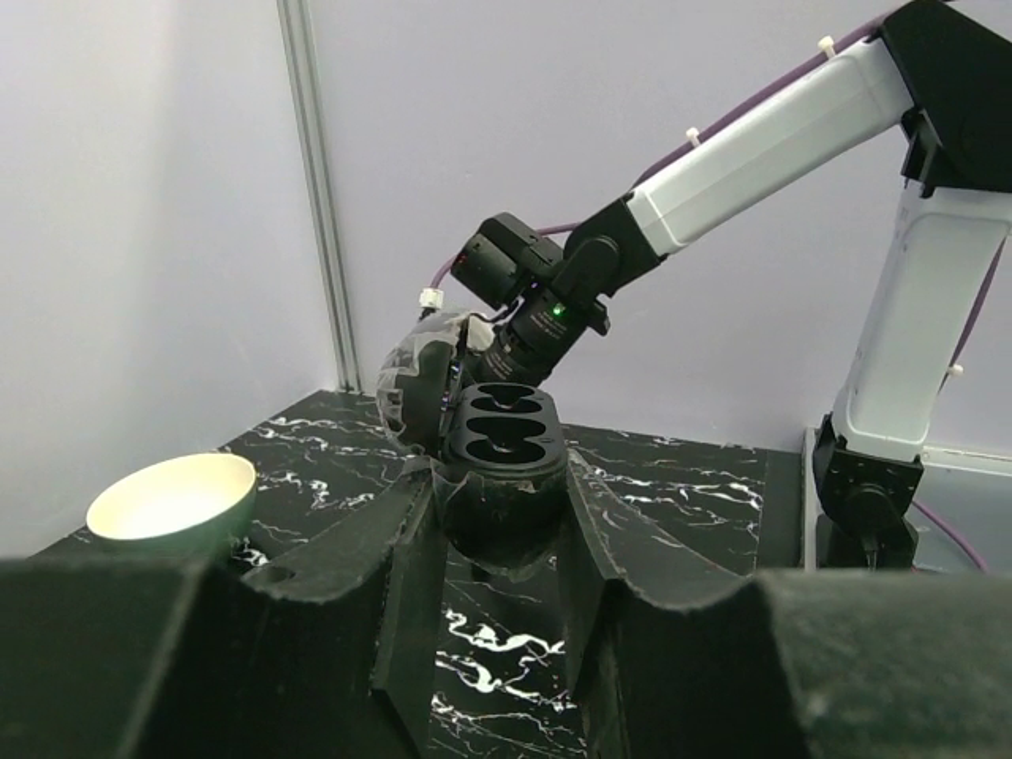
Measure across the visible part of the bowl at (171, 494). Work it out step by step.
Actual size ≈ 15.4 cm
Opposite edges: (92, 504), (253, 504)
Apparent size = 253 - 92 = 161 px
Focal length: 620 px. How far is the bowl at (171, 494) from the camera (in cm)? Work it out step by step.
Distance from the camera = focal length * actual size / apparent size = 620 * 15.4 / 161 = 59.3 cm
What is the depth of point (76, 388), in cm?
67.7
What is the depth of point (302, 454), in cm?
82.9
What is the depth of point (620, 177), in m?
0.785
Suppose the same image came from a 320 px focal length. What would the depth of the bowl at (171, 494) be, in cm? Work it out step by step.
Distance from the camera = focal length * actual size / apparent size = 320 * 15.4 / 161 = 30.6 cm
